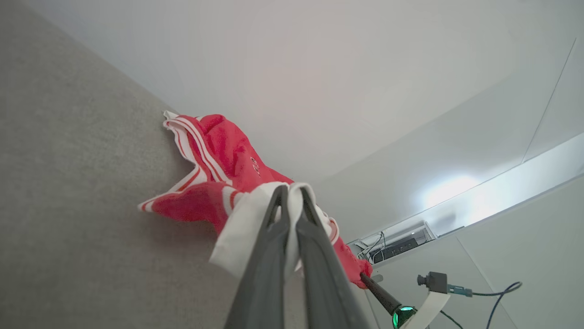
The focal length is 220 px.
Find which of point (49, 124) and point (270, 33) lies farther from the camera.
Answer:
Point (270, 33).
Could you tell me how far apart point (127, 63) and point (176, 261) really are?
Answer:
38.9 cm.
From the camera's point of view, which is nearer: point (400, 29) or point (56, 84)?
Answer:
Point (56, 84).
Point (127, 63) — depth?
Answer:
39.5 cm.
What's the length of the vector from point (56, 84) to point (49, 124)?
Answer:
4.4 cm.
how far between point (270, 33) and point (142, 256)
Answer:
40.2 cm.
Point (142, 256) — depth?
Answer:
16.0 cm.
